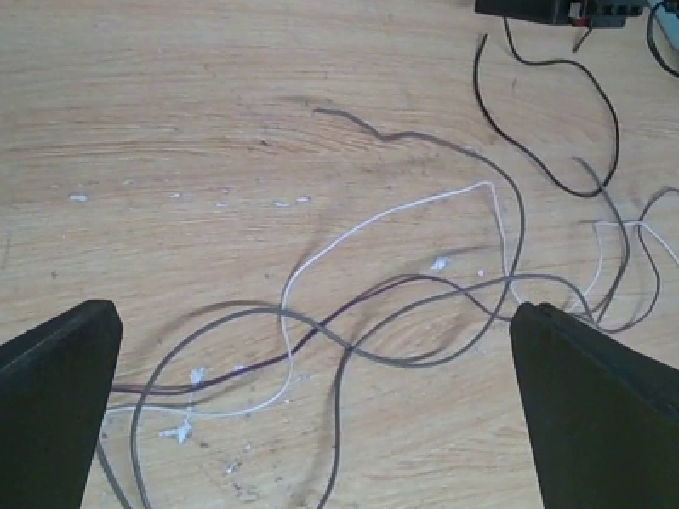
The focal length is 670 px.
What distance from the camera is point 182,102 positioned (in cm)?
38.1

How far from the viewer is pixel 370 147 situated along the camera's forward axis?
44.1 centimetres

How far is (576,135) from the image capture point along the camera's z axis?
1.790 ft

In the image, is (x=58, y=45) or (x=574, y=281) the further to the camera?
(x=574, y=281)

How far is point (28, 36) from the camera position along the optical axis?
0.344 metres

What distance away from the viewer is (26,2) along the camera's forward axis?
0.348 meters

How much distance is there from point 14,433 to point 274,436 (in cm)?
27.7

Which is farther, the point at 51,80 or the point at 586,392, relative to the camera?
the point at 51,80

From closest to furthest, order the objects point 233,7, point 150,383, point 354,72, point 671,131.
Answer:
point 150,383, point 233,7, point 354,72, point 671,131

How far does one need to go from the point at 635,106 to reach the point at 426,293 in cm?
30.2

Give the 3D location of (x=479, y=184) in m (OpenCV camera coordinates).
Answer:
(0.099, -0.050, 0.481)

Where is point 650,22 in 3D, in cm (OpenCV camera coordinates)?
(29.4, -21.9, 63.4)

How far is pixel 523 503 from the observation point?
1.435ft

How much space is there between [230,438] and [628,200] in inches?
15.34

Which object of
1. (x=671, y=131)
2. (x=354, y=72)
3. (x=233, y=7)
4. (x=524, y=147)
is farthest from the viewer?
(x=671, y=131)

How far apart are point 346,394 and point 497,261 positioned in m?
0.155

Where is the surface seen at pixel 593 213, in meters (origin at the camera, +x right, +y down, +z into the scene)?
(0.200, -0.033, 0.535)

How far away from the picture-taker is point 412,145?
459 mm

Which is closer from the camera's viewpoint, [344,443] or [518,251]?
[344,443]

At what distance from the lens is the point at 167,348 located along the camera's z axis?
346 mm

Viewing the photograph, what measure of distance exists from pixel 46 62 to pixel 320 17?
0.183 m

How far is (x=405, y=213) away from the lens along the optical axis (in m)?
0.443

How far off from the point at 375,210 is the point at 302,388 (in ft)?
0.411
